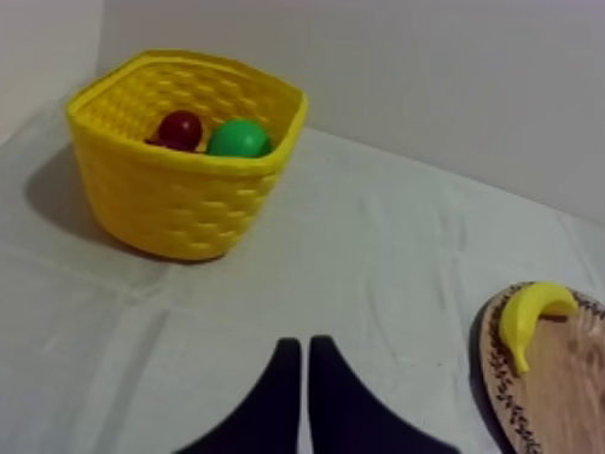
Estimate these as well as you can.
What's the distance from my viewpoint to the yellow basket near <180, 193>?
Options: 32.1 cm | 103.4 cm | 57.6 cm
32.1 cm
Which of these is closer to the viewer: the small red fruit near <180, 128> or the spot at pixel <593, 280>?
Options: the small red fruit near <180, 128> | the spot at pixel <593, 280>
the small red fruit near <180, 128>
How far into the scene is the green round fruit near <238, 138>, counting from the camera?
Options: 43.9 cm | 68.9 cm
43.9 cm
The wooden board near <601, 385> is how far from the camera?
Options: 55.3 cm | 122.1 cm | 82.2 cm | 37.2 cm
37.2 cm
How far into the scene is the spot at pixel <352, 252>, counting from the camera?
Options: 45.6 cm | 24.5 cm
45.6 cm
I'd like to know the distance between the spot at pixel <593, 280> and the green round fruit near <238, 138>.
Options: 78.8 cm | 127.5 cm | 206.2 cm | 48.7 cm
48.7 cm
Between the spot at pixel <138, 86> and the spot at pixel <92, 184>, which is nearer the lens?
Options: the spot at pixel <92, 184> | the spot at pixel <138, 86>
the spot at pixel <92, 184>
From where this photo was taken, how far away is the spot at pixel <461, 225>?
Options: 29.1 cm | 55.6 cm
55.6 cm
